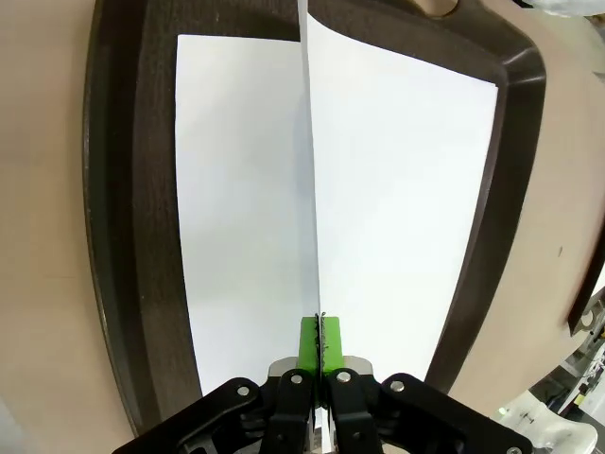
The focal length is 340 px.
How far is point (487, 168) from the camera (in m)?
0.239
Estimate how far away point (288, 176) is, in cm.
17.7
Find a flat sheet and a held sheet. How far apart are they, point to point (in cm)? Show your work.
Flat sheet: pixel (241, 209), depth ≈ 17.5 cm
Held sheet: pixel (402, 199), depth ≈ 21.5 cm
Difference in the image plane ≈ 9.7 cm
Depth difference = 21.5 − 17.5 = 4.0 cm
Straight-line distance = √(difference in the image plane² + depth difference²) = √(9.7² + 4.0²) = 10.5 cm
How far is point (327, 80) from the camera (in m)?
0.165
